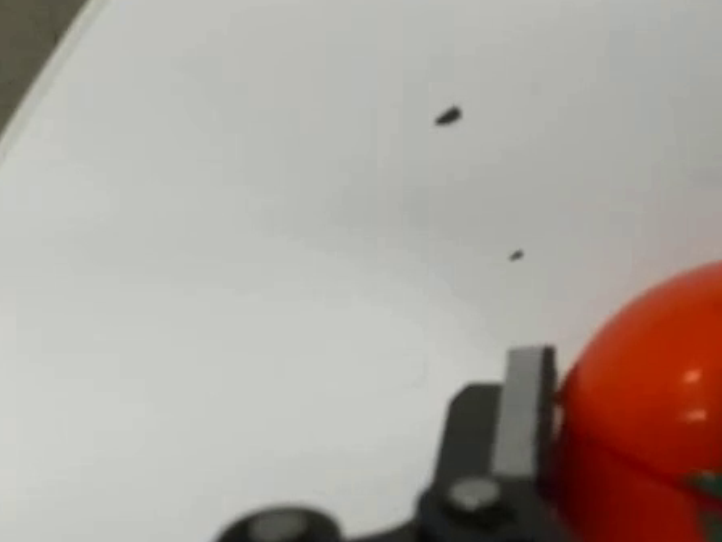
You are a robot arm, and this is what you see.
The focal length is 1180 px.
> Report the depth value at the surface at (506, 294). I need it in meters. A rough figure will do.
0.18
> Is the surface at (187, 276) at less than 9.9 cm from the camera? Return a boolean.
false
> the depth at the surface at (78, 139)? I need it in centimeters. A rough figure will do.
20
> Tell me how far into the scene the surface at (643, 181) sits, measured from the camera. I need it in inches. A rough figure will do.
7
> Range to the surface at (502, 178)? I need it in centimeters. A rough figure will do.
18
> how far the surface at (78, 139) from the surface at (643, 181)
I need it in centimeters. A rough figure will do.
9
